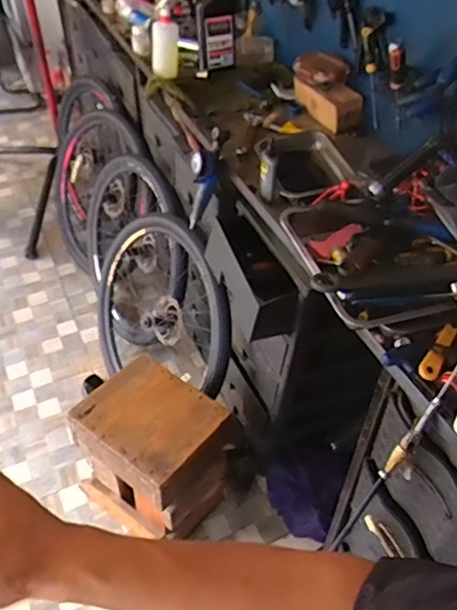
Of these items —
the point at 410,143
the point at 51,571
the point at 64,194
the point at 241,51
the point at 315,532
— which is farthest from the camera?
the point at 64,194

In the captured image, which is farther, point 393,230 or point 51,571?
point 393,230

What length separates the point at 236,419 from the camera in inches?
68.80

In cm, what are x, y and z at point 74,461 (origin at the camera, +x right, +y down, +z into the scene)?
(-45.9, 46.6, 169.5)

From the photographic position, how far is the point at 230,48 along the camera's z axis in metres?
1.63

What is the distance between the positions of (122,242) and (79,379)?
49.6cm

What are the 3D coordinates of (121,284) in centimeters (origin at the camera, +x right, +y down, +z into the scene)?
(-38.1, -7.4, 201.1)

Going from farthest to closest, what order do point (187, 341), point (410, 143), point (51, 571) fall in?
point (187, 341) > point (410, 143) > point (51, 571)

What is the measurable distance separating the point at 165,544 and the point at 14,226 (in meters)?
2.36

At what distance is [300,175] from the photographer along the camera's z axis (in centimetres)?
139.3

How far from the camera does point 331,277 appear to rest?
0.85 metres

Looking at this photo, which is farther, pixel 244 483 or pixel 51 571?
pixel 244 483

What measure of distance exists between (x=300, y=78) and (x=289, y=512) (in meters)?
1.17

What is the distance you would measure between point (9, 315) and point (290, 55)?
1.36 meters

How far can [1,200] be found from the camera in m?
2.63

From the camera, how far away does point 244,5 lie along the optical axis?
5.883 ft

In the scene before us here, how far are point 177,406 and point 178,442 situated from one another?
0.11 meters

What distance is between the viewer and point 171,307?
170.2cm

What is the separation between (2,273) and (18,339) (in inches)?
15.73

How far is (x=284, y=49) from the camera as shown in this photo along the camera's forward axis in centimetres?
165.2

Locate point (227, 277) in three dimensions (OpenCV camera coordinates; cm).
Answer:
(0.0, -6.4, 129.6)

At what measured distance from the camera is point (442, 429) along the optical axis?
2.563 ft
